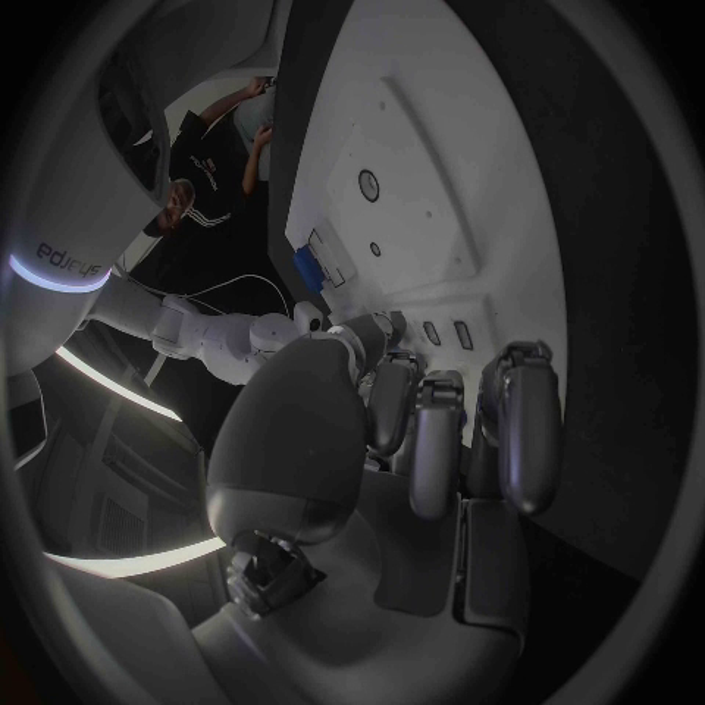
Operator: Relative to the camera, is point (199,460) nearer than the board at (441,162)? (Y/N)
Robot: N
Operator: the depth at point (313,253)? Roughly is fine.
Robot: 28 cm
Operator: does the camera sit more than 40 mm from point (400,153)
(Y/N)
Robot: Y
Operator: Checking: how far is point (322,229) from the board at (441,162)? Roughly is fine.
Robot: 16 cm
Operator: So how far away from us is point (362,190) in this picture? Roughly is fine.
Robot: 14 cm
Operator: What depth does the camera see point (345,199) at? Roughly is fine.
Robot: 16 cm
